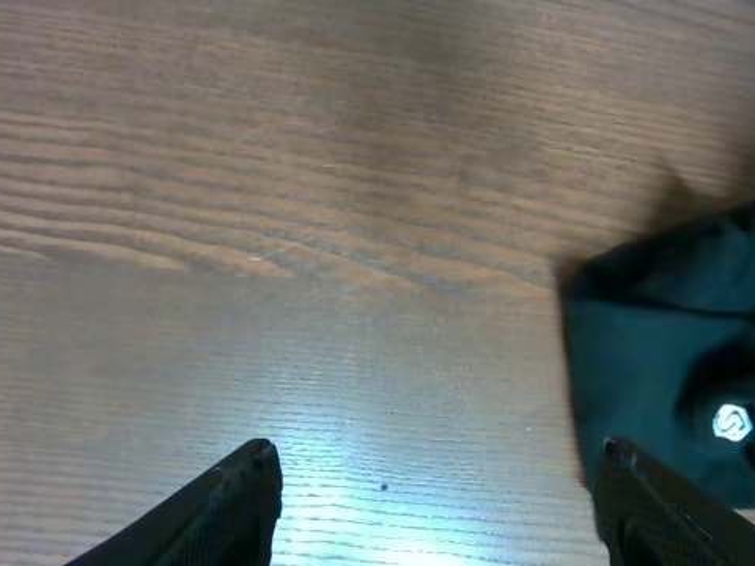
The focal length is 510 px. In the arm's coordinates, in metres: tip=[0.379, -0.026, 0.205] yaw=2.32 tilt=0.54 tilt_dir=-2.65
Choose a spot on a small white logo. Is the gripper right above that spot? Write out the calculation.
Small white logo: pixel (730, 423)
Spot straight below the gripper: (382, 360)
Offset right in the image ≈ 0.184 m
Offset up in the image ≈ -0.029 m
Image right, in the arm's axes = (cos(yaw), sin(yaw)) = (cos(2.32), sin(2.32)) = (-0.681, 0.732)
Image up, in the arm's axes = (-sin(yaw), cos(yaw)) = (-0.732, -0.681)
Move = offset right × image right + offset up × image up = 0.184 × (-0.681, 0.732) + (-0.029) × (-0.732, -0.681) = (-0.104, 0.154) m
New position = tip + move = (0.379, -0.026) + (-0.104, 0.154) = (0.275, 0.128) m
Distance to move = √((-0.104)² + 0.154²) = 0.186 m
Lined up (within 0.02 m)? 0.186 ≥ 0.02, so no
